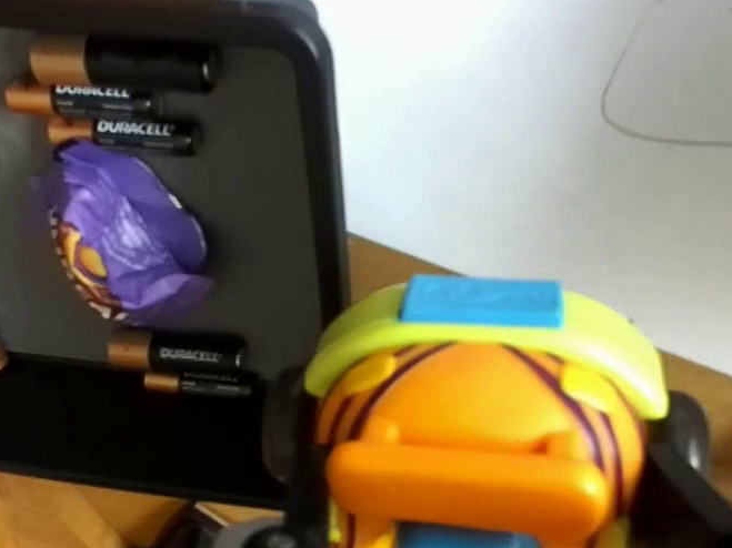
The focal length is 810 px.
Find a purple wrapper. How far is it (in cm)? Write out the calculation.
Location: (128, 237)
Edge pixels: (60, 152), (180, 313)
Apparent size = sqrt((180 - 60)**2 + (313 - 152)**2) = 201 px
Actual size ~ 5.7 cm
Depth = focal length * actual size / apparent size = 810 * 5.7 / 201 = 23.0 cm
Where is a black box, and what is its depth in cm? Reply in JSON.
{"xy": [59, 417], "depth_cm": 30.8}
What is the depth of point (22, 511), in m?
0.388
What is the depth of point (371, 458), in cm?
14.2
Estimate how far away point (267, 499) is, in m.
0.281
